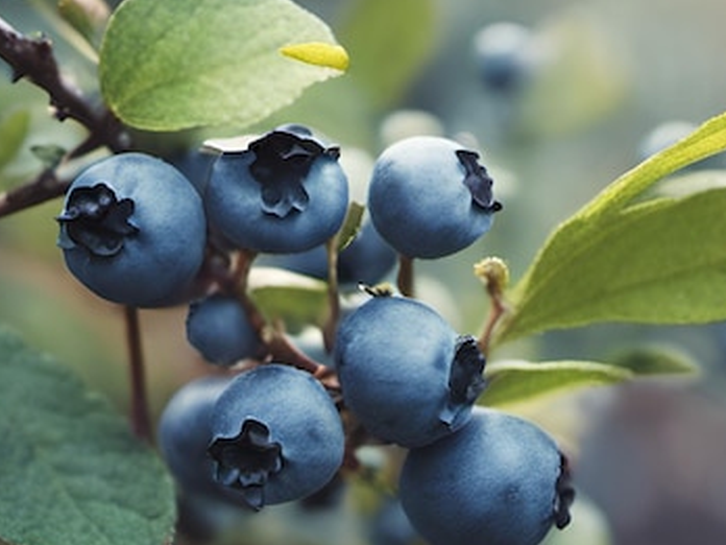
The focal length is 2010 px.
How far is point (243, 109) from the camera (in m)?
0.16
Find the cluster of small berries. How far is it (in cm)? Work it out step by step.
Position in the image: (368, 351)
Edges: (109, 155), (551, 527)
Span in the image = √((551 - 109)² + (527 - 155)²) = 578 px
True span ≈ 4.6 cm
Distance from the camera = focal length × true span / span in the image = 2010 × 4.6 / 578 = 16.0 cm
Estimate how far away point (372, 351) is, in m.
0.16
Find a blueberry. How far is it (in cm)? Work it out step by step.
Position in the image: (487, 487)
Edges: (401, 502), (568, 472)
Span in the image = √((568 - 401)² + (502 - 472)²) = 170 px
True span ≈ 1.4 cm
Distance from the camera = focal length × true span / span in the image = 2010 × 1.4 / 170 = 16.6 cm
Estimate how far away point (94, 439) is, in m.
0.17
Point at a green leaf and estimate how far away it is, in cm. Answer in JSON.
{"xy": [712, 241], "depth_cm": 17.3}
